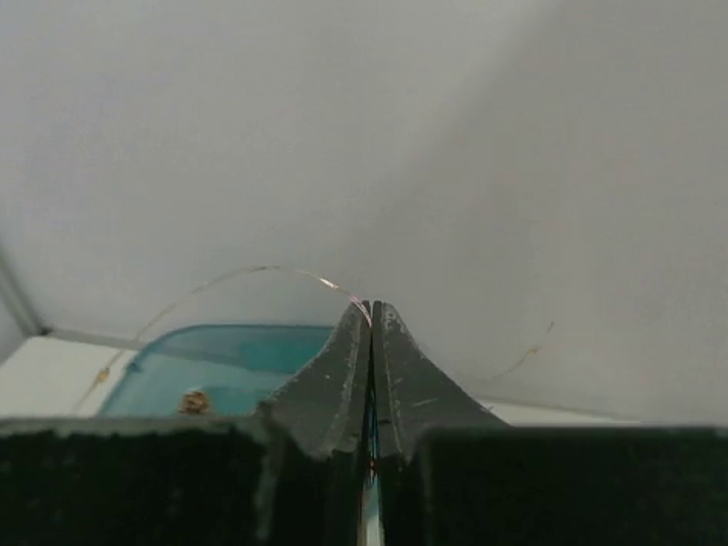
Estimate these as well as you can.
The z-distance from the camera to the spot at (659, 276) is 57 cm.
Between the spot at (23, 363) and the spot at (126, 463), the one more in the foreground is the spot at (126, 463).
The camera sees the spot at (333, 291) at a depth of 73 cm.
